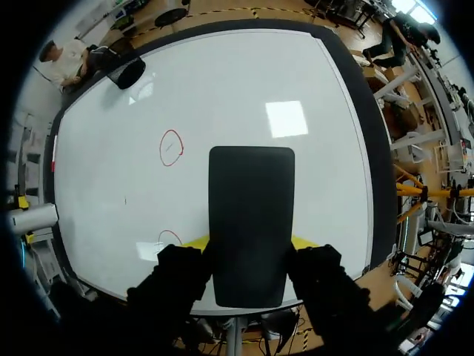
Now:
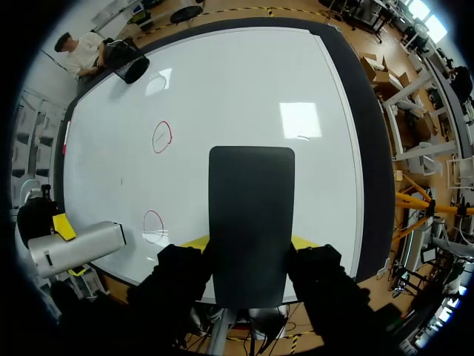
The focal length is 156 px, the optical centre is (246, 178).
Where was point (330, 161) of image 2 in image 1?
[343, 160]
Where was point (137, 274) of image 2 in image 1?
hidden
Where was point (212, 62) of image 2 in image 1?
[216, 63]
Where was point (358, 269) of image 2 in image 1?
[371, 258]
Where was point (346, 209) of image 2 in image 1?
[359, 203]
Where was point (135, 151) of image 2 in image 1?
[137, 164]
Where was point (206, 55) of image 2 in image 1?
[208, 56]
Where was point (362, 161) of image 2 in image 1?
[368, 157]
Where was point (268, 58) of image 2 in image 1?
[274, 60]
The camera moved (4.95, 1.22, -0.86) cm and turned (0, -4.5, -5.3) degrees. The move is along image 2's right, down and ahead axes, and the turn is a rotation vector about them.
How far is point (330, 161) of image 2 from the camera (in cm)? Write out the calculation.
Match in image 1: (343, 160)
Lens distortion: too large to triangulate
Depth by eye ~ 22.2 cm
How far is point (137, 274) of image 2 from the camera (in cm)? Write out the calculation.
Match in image 1: hidden, so can't triangulate
Depth by eye ~ 23.6 cm
